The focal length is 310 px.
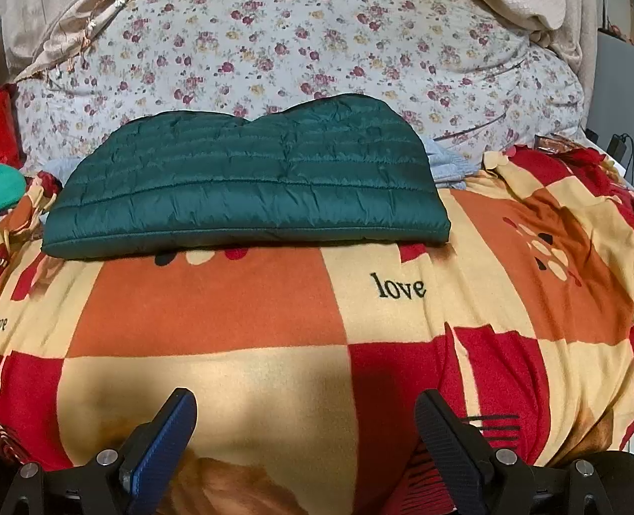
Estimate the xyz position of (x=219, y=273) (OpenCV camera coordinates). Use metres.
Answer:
(-0.093, 0.014, 0.282)

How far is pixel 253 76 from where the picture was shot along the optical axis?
1.729 feet

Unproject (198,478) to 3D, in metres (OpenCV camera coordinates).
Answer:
(-0.088, 0.159, 0.171)

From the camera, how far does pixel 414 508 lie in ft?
0.54

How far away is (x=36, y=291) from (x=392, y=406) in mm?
408

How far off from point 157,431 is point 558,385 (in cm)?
31.0

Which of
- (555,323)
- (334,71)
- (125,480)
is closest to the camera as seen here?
(125,480)

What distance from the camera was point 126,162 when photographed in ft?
1.04

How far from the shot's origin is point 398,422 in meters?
0.19

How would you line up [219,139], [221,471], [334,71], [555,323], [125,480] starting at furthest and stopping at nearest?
[334,71] → [219,139] → [555,323] → [221,471] → [125,480]

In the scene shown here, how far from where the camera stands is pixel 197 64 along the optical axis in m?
0.51

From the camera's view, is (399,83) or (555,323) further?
(399,83)

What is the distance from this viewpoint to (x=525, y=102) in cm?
54.7

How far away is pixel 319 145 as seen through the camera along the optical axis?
1.119 feet

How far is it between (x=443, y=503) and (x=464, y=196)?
42.9cm

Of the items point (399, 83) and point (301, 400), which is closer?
point (301, 400)

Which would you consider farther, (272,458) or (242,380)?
(242,380)

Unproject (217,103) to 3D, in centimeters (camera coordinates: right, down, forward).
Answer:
(-18.6, -30.9, 53.0)

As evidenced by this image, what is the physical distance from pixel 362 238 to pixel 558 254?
32.6 cm

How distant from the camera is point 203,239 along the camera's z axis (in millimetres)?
281

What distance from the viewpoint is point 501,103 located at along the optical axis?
549 mm

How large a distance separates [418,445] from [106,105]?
2.686ft

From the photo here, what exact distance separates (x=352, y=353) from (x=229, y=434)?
0.355ft
